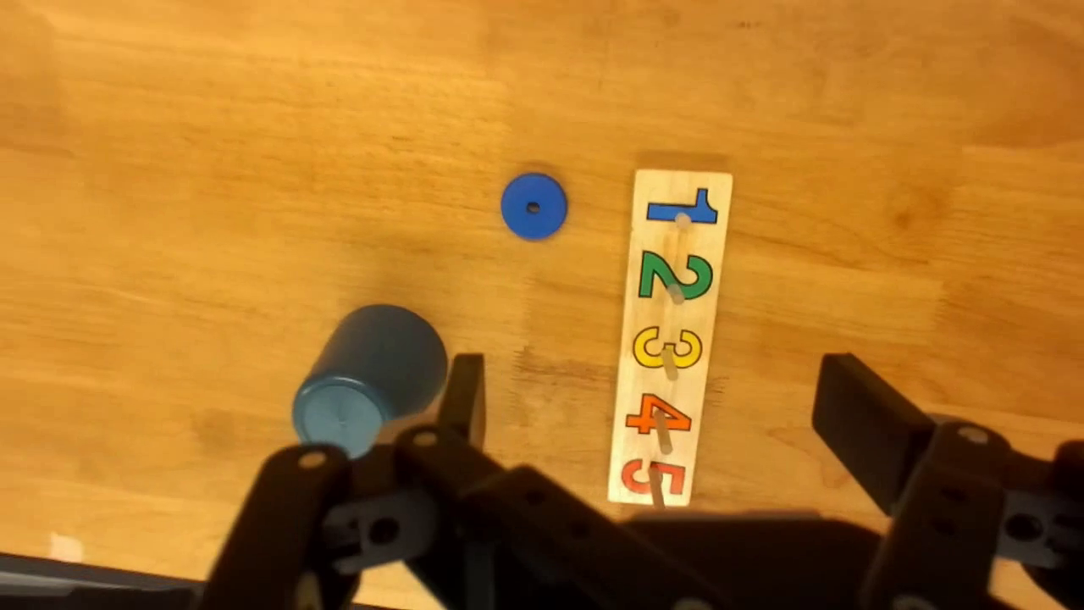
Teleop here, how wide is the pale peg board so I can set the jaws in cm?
about 5.6 cm
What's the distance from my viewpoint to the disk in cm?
about 36.7 cm
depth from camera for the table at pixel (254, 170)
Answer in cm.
about 37.3 cm
